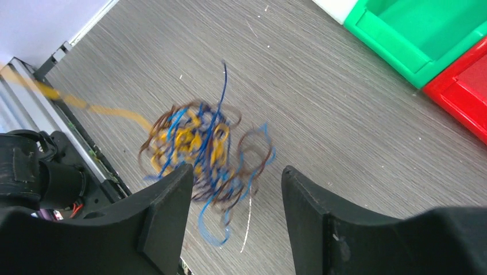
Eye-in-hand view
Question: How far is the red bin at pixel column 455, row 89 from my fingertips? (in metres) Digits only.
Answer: 0.25

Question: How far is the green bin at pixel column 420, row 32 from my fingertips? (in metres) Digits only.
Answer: 0.32

